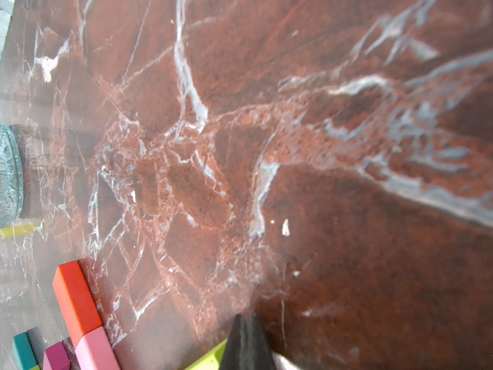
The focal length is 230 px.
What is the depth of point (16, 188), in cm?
27.9
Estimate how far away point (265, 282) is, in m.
0.093
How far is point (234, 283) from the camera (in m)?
0.102
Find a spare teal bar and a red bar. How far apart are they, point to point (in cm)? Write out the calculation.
Spare teal bar: pixel (23, 351), depth ≈ 33.4 cm
Red bar: pixel (75, 298), depth ≈ 18.6 cm
Difference in the image plane ≈ 23.0 cm
Depth difference = 33.4 − 18.6 = 14.8 cm
Total distance = √(difference in the image plane² + depth difference²) = √(23.0² + 14.8²) = 27.4 cm
